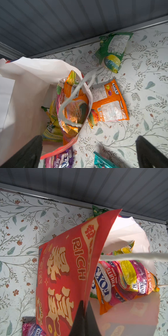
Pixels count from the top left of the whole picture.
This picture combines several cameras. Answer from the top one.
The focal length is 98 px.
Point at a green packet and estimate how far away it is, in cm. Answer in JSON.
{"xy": [113, 51], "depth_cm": 35.0}
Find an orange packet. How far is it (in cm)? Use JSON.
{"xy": [108, 104], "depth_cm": 32.6}
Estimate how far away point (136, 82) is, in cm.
33.7
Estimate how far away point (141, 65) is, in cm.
34.2
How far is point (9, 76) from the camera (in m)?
0.21
